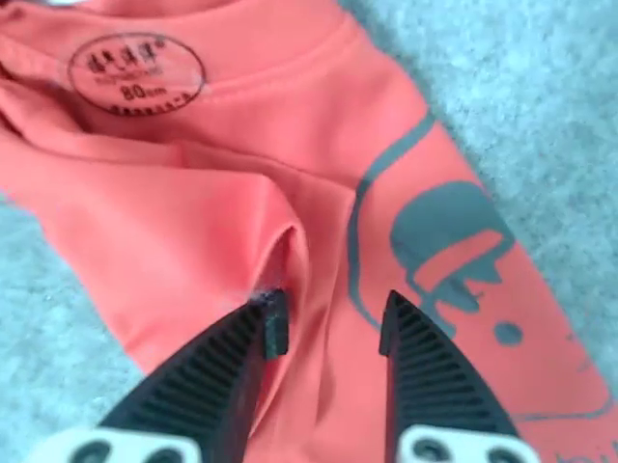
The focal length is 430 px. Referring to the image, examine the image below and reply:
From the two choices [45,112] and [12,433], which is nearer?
[45,112]

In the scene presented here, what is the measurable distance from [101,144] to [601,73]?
0.145m

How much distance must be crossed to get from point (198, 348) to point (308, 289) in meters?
0.045

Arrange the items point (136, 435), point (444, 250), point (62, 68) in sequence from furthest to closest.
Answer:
point (444, 250) > point (62, 68) > point (136, 435)

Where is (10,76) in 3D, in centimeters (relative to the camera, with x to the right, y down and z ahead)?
(-8.4, -4.2, 11.7)

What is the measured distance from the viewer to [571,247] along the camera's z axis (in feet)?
0.499

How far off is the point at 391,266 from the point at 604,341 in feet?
0.315

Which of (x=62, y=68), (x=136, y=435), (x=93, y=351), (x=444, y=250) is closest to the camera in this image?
(x=136, y=435)

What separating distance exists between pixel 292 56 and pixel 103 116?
55 millimetres

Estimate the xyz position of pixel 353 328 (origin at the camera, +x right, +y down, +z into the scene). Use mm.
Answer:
(12, 33, 151)

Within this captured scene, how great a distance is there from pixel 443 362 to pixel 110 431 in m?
0.068

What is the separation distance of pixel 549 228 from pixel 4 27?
0.173 meters

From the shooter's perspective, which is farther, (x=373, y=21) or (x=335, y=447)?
(x=335, y=447)

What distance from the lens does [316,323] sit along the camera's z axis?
0.145 metres

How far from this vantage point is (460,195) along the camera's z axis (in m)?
0.134

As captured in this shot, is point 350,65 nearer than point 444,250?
Yes

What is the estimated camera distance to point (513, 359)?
156mm

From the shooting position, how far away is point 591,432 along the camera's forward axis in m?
0.172

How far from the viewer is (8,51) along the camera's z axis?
114mm

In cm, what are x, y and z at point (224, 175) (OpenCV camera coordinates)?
(-2.7, -1.6, 12.3)

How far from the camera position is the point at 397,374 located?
0.314 ft

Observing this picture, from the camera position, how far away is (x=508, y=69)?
0.421 ft

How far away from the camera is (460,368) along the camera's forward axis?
0.096m
